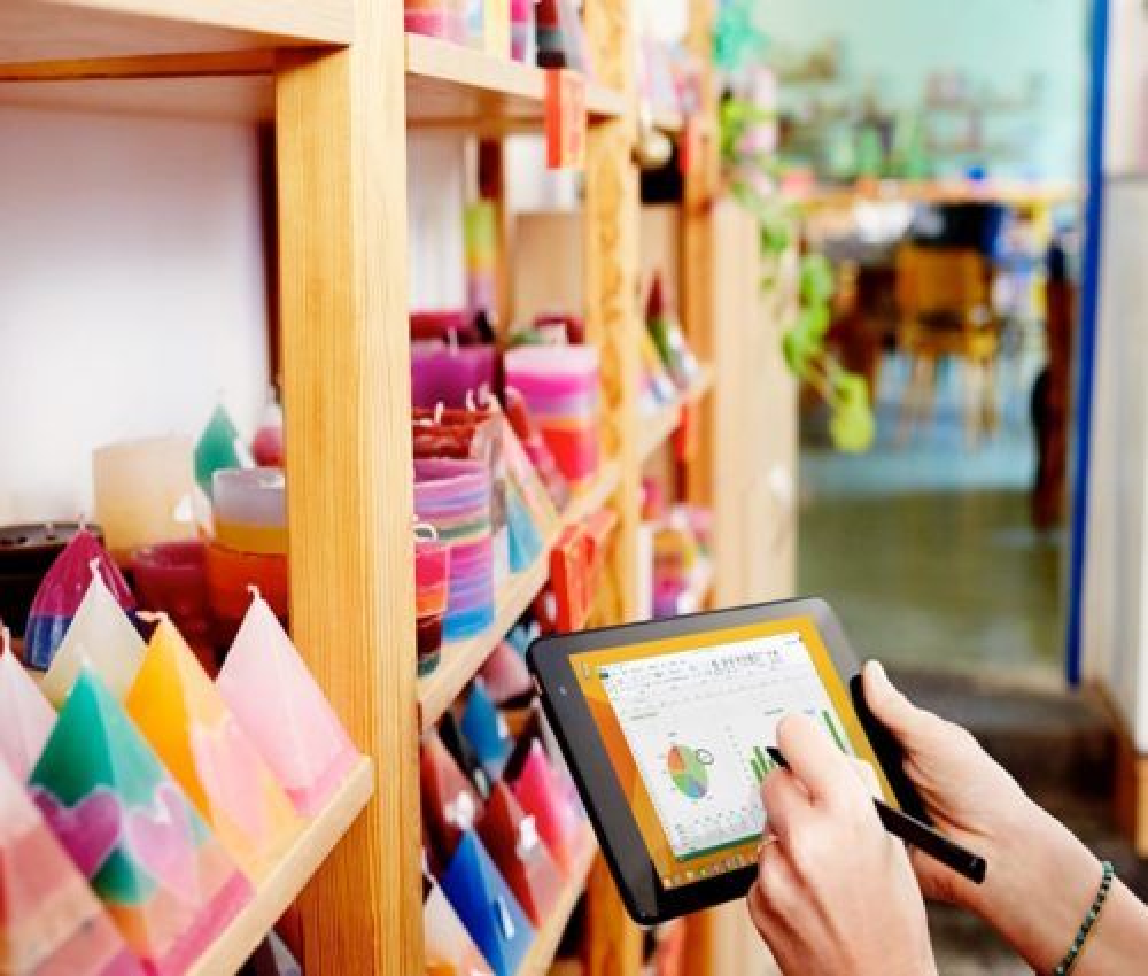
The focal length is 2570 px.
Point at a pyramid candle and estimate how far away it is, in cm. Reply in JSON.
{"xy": [210, 754], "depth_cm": 124.1}
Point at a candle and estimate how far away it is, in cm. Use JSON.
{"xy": [134, 832], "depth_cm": 115.1}
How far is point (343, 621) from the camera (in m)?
1.347
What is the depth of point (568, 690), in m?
1.455
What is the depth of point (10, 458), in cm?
161.2
